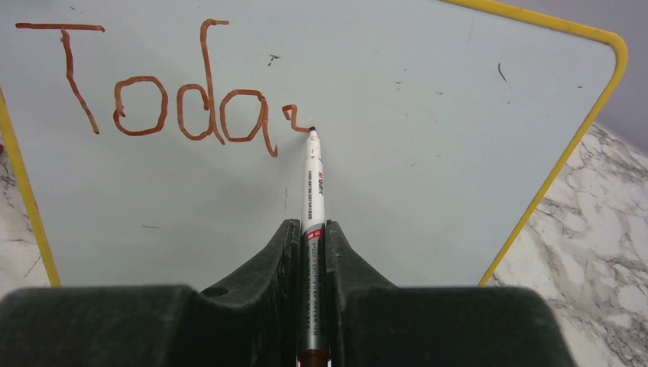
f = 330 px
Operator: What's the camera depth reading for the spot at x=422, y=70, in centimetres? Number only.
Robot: 18.6
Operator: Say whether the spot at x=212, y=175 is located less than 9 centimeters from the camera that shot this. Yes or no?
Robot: no
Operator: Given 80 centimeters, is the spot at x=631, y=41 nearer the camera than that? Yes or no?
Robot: yes
